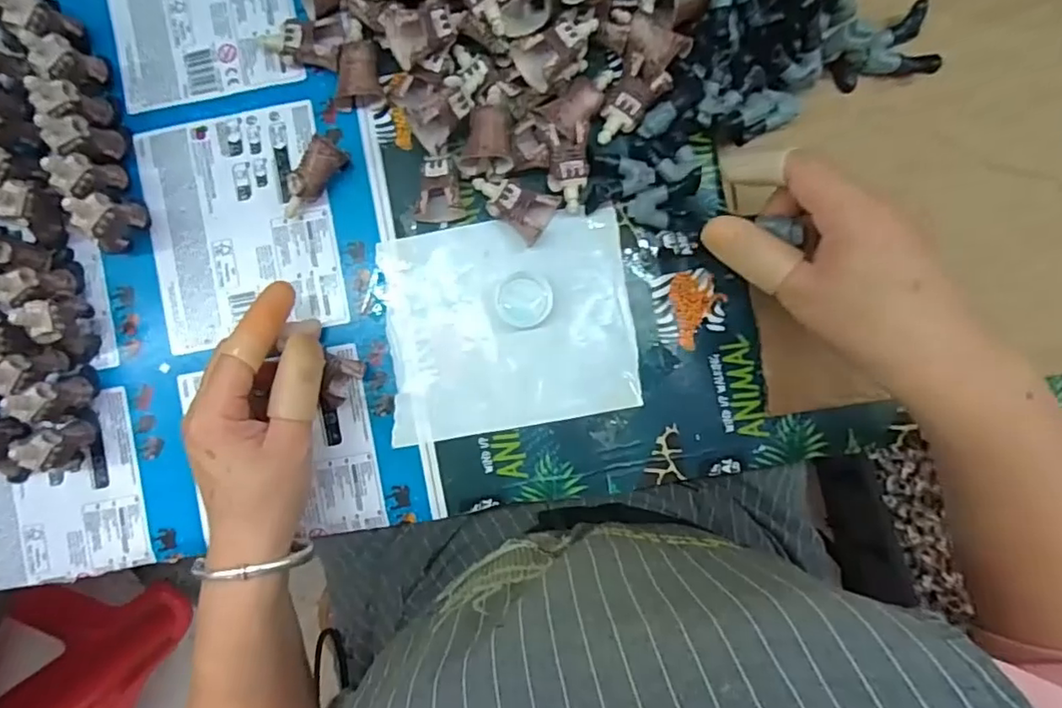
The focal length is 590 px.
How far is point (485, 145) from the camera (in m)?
0.315
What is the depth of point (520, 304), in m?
0.339
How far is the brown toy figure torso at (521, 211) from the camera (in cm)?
33.8
